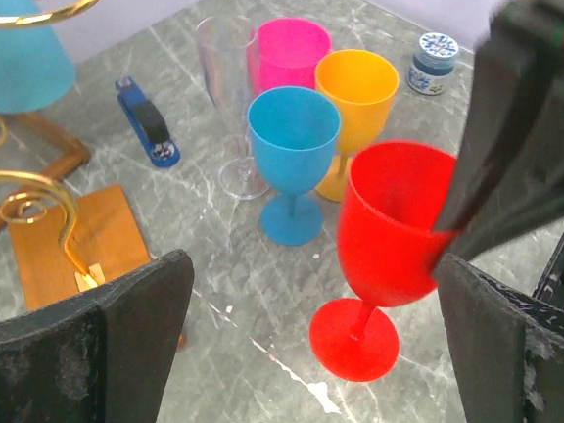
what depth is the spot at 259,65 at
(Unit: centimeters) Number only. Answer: 40.1
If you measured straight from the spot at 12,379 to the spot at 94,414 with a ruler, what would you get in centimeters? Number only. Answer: 2.8
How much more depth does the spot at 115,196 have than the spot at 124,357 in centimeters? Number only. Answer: 40.4
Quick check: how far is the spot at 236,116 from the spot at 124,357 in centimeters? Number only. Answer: 35.7
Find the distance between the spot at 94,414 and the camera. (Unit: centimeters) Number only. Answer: 9.3
